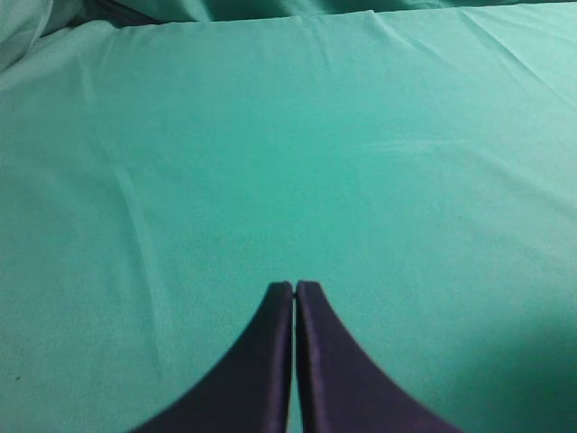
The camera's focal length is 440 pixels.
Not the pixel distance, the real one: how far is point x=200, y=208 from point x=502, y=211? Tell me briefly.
Best guess: 22.5 centimetres.

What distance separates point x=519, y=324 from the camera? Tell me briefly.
Depth: 26.1 centimetres.

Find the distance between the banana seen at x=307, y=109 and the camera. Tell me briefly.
No banana in view, so I can't say.

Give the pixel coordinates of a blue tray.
I'd need a view that shows the blue tray, and this one doesn't.

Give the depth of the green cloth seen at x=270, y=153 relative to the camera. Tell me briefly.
38.6 centimetres, roughly.

